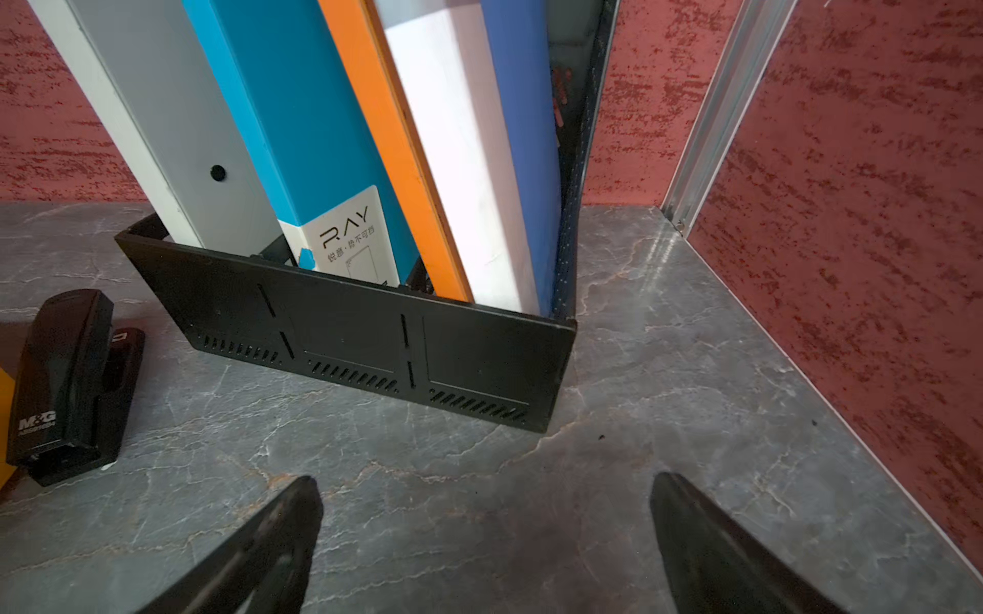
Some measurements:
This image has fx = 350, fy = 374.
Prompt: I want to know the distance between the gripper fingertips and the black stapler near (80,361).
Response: 24.1cm

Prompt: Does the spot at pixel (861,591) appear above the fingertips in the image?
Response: no

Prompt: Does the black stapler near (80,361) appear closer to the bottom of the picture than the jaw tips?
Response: no

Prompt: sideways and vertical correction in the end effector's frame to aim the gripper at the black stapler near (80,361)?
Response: 22.2cm to the left; 2.4cm down

